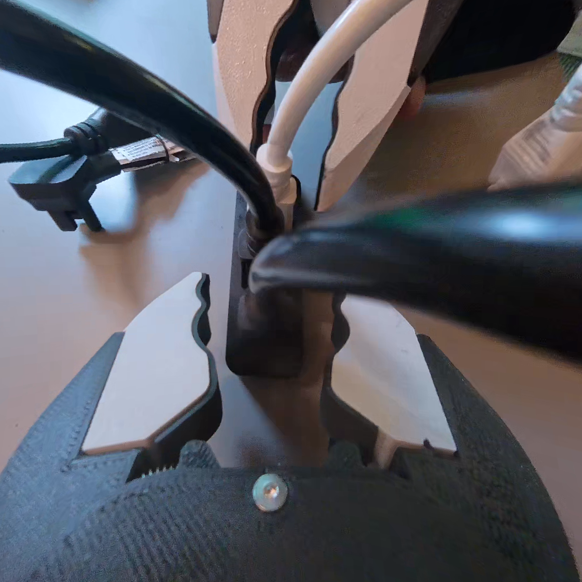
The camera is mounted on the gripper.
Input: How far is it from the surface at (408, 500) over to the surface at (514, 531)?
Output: 1.9 cm.
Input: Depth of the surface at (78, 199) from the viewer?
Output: 15.3 cm.
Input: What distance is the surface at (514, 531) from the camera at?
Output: 5.1 cm.
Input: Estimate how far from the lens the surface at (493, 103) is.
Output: 23.1 cm.
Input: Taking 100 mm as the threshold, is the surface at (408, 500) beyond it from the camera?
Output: No.
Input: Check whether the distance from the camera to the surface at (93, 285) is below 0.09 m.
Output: No.
